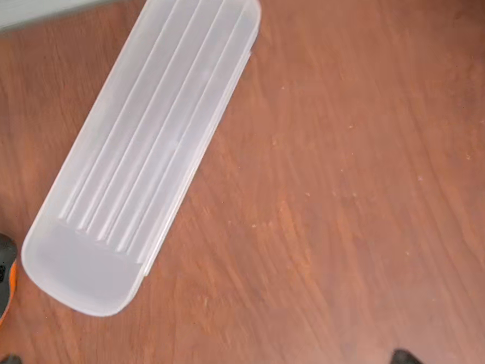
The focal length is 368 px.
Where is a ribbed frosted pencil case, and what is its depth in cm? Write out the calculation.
Pixel: (141, 141)
Edge pixels: (90, 111), (198, 166)
Apparent span = √((198 − 90)² + (166 − 111)²) = 121 px
True span ≈ 8.4 cm
Depth = focal length × true span ÷ apparent span = 368 × 8.4 ÷ 121 = 25.5 cm
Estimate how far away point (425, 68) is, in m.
0.259
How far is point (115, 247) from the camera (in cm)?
24.3
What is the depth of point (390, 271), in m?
0.241
